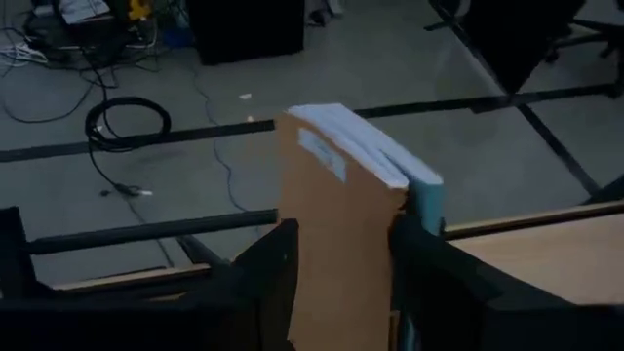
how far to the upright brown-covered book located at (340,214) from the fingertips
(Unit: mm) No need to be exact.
15
